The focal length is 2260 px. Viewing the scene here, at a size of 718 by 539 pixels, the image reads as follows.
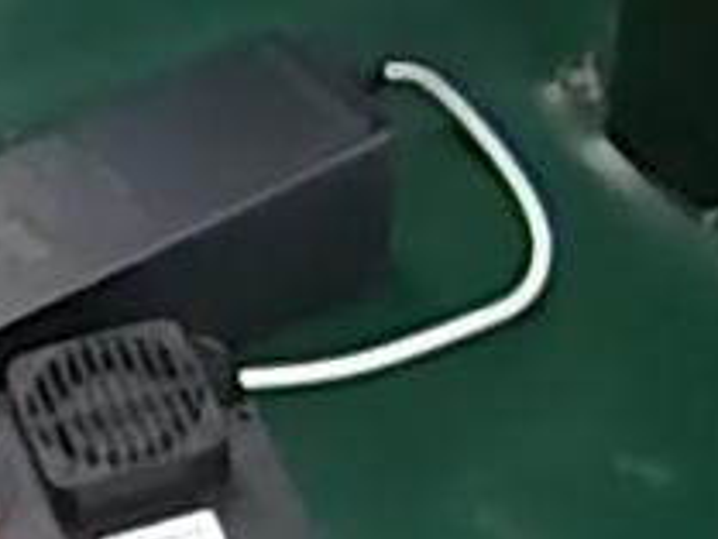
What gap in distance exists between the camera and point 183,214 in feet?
1.73

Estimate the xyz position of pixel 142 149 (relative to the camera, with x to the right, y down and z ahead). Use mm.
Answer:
(-52, -29, 545)

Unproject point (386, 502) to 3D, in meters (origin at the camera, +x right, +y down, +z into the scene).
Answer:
(0.007, 0.055, 0.535)

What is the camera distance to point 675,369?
1.845ft

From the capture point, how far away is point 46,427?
0.49 m

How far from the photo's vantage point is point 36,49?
0.67m

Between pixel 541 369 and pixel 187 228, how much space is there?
0.10m

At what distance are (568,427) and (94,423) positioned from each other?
0.12m

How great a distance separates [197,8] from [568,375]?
0.603 feet

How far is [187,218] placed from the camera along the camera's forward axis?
527 mm

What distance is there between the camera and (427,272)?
58.7cm

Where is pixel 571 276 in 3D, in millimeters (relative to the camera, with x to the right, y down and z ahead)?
(55, 2, 583)

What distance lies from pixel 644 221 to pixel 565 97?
5.4 centimetres

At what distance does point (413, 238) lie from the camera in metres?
0.60

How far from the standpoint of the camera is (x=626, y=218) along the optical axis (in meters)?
0.60

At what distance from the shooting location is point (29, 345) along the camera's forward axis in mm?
508

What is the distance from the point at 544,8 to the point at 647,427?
15.8 centimetres
